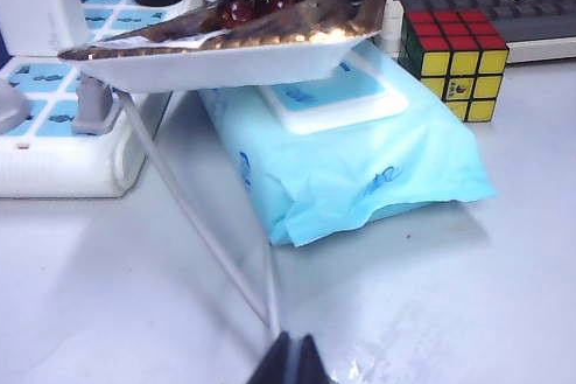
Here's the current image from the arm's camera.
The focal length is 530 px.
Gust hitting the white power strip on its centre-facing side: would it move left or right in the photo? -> left
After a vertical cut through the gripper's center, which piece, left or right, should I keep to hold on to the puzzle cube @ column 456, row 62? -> right
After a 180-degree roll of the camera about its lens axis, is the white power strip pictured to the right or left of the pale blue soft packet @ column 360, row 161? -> right
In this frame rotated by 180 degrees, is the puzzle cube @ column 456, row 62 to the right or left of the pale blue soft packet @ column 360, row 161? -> left
